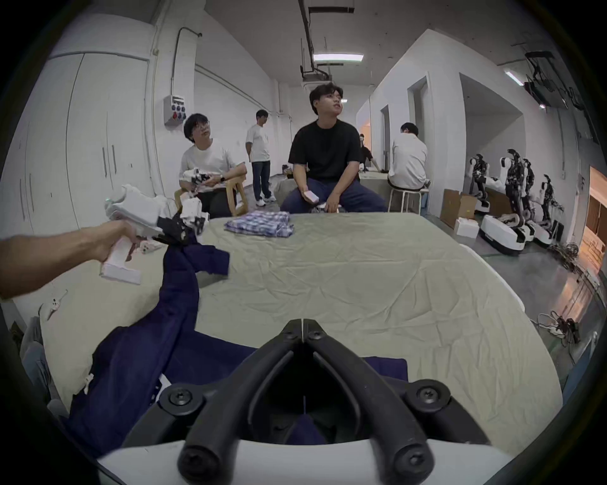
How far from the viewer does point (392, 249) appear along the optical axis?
1.794 ft

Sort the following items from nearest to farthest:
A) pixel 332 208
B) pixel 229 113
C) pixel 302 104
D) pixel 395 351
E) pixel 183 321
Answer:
1. pixel 395 351
2. pixel 183 321
3. pixel 332 208
4. pixel 229 113
5. pixel 302 104

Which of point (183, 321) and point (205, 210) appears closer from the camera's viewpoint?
point (183, 321)

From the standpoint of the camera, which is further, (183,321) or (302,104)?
(302,104)

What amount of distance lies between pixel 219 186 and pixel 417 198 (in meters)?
2.40

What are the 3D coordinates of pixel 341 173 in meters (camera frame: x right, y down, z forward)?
(0.258, -0.478, 1.153)

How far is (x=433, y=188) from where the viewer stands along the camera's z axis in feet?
7.23

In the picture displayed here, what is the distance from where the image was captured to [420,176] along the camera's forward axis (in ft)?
5.05

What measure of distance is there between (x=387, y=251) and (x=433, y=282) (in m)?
0.19

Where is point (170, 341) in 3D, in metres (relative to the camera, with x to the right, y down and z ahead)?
(-0.259, 0.192, 0.251)

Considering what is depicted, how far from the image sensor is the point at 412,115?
2478 millimetres

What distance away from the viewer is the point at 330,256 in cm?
54.3

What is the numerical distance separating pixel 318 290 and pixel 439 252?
445 mm

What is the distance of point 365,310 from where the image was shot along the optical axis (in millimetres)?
340

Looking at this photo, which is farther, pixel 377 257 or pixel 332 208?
pixel 332 208

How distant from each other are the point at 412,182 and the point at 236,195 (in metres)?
1.72

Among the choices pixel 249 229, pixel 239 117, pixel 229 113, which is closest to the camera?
pixel 249 229

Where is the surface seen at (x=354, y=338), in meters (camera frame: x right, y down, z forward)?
(0.091, 0.171, 0.282)

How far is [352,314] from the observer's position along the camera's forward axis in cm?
33.5

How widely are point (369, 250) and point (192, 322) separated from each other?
0.53 metres

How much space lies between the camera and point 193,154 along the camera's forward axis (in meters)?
1.15

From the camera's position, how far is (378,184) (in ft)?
7.22

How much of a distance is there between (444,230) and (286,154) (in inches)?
334.74
